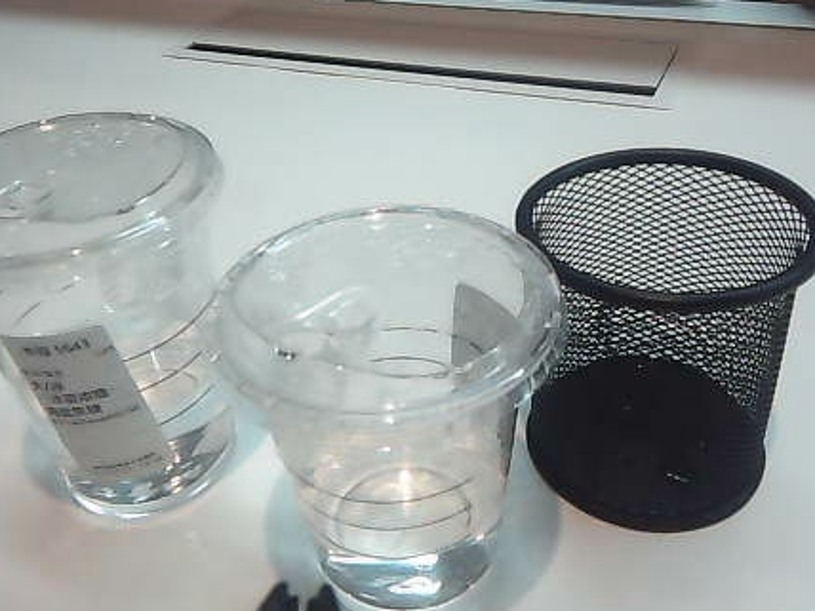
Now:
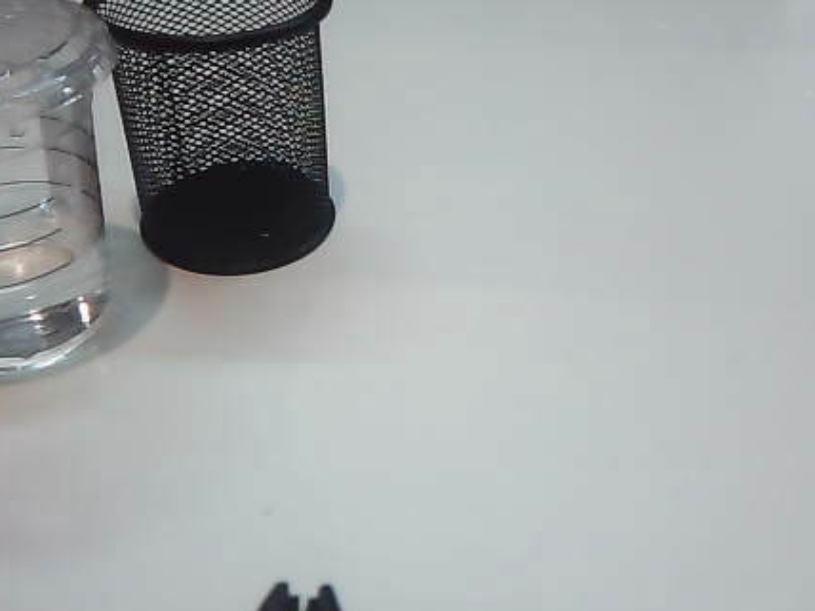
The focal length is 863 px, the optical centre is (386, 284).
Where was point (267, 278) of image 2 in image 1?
[675, 542]
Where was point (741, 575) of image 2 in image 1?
out of view
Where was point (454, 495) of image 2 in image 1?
out of view
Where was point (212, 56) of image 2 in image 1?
[666, 317]
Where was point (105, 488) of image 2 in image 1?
out of view
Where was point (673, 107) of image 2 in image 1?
out of view
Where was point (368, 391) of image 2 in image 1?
out of view
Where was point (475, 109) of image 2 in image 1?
out of view
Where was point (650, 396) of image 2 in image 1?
out of view
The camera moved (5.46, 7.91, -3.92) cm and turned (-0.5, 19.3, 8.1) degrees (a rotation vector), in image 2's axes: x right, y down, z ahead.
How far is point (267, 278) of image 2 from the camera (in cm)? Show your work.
Match in image 1: (675, 542)
Lens distortion: small
Without the rotation = (675, 542) rotated by (0.5, -19.3, -8.1) degrees = (405, 498)
Parallax in y = 498 - 278 = 220 px
Pixels from centre = 498 - 284 = 214 px
Depth = (focal length × move down - pixels from centre × move ahead) / parallax = (863 × 7.91 - 214 × (-3.92)) / 220 = (6826.33 - (-838.88)) / 220 = 7665.21 / 220 = 34.8 cm
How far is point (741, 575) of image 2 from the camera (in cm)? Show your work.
Match in image 1: out of view, so can't triangulate
Depth by eye ≈ 24.1 cm
